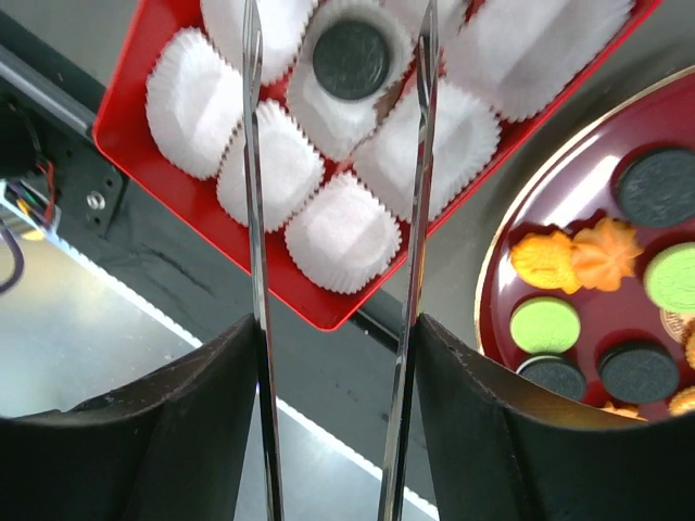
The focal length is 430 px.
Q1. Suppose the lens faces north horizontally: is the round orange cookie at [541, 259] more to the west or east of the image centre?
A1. east

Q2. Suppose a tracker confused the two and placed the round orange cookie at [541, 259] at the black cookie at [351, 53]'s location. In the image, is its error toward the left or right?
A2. left

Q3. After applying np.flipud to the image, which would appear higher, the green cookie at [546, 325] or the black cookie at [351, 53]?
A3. the green cookie

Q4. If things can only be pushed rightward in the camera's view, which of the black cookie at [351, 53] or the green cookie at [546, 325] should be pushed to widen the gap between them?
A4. the green cookie

